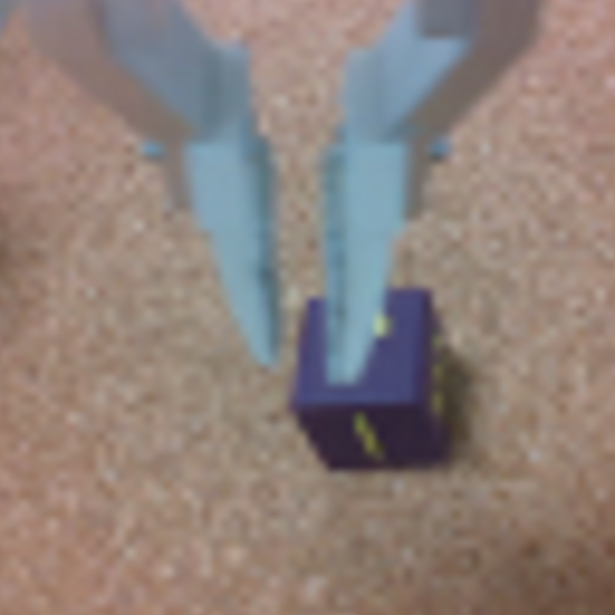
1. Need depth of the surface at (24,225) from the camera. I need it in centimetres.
I'd say 38.1 cm.
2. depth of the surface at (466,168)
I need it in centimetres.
32.7 cm from the camera.
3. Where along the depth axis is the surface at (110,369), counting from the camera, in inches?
Looks like 12.8 in.
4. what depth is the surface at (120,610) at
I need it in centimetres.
I'd say 27.4 cm.
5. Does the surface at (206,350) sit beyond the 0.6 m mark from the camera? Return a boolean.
false
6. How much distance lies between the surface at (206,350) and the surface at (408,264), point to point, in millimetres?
I'd say 69 mm.
